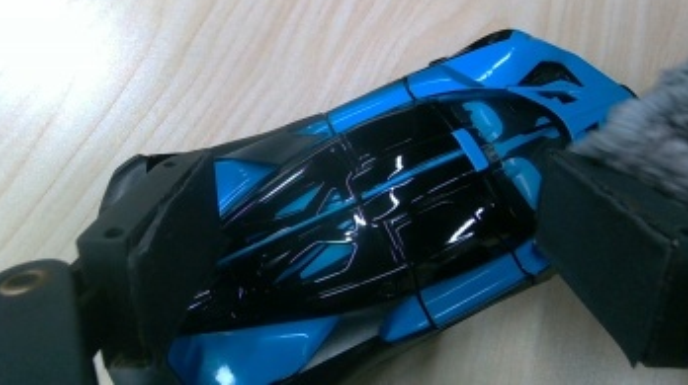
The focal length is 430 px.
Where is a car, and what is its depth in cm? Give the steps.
Position in the image: (378, 196)
Opposite edges: (348, 103), (440, 327)
Size in pixels = √((440 − 348)² + (327 − 103)²) = 242 px
Physical size ≈ 5.5 cm
Depth = focal length × physical size ÷ size in pixels = 430 × 5.5 ÷ 242 = 9.8 cm
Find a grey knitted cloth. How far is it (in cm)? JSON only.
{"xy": [675, 139], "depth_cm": 7.5}
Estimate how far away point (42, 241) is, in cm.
13.3
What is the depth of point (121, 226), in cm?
6.5
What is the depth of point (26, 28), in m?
0.172
